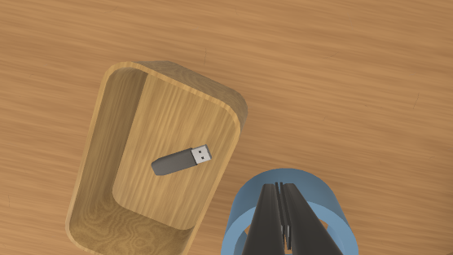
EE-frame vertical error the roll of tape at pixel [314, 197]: 0.9 inches down
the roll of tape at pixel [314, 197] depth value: 6.7 inches
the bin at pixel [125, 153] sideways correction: 4.6 inches left
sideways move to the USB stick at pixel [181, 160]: 2.7 inches left
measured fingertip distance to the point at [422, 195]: 5.8 inches
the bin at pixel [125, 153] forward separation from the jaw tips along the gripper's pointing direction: 3.1 inches
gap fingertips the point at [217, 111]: 3.5 inches
